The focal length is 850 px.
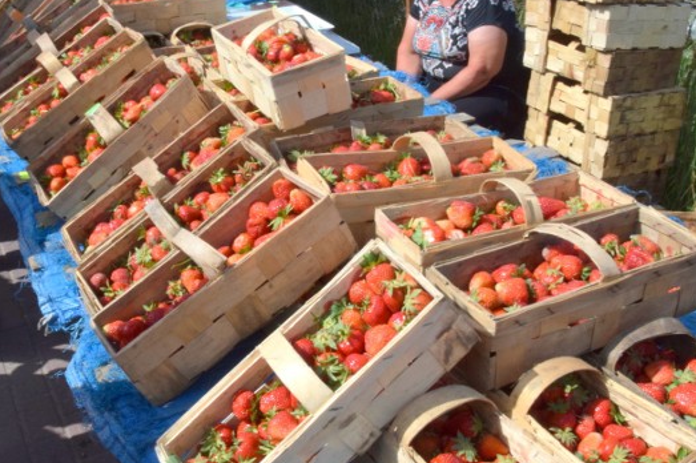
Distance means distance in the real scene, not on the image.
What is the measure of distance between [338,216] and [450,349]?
60 cm

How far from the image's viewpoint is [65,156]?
330cm

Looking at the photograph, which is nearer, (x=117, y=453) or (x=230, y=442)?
(x=230, y=442)

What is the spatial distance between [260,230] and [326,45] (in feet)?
2.91

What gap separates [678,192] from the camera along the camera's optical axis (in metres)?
4.17

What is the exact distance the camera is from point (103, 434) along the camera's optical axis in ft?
7.82

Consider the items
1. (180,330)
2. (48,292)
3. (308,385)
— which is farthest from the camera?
(48,292)

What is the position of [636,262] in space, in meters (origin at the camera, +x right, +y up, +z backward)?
(0.72, -0.08, -2.20)

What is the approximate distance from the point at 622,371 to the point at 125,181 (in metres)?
1.71

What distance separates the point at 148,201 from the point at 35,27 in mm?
2207

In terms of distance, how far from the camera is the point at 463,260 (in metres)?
2.13

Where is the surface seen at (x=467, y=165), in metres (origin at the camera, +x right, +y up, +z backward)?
(0.37, 0.21, -2.70)

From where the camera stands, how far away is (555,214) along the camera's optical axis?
2463 millimetres

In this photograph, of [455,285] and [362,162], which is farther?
[362,162]

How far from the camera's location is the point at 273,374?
81.1 inches

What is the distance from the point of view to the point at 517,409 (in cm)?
195

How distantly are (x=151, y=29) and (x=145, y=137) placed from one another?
135 cm

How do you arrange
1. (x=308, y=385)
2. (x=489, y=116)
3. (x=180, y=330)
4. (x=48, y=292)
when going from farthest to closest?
(x=489, y=116) > (x=48, y=292) > (x=180, y=330) > (x=308, y=385)

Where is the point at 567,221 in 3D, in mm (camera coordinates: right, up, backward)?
(575, 26, -2305)

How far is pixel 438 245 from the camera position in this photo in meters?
2.13

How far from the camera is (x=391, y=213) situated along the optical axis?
2.31 meters

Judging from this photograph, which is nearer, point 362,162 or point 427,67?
point 362,162

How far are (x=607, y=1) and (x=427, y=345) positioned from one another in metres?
2.20
